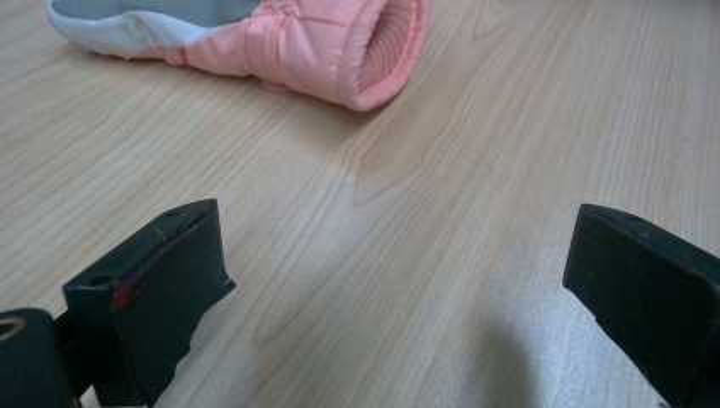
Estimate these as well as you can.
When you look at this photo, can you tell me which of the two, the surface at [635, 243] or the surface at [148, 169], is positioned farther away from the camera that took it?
surface at [148, 169]
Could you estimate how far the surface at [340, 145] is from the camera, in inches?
6.1
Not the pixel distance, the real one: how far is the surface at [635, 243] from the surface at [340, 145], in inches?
4.3
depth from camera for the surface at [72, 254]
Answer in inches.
5.0
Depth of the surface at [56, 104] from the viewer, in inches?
7.0
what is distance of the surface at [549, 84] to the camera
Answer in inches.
6.9
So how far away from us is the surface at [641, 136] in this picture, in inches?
6.0
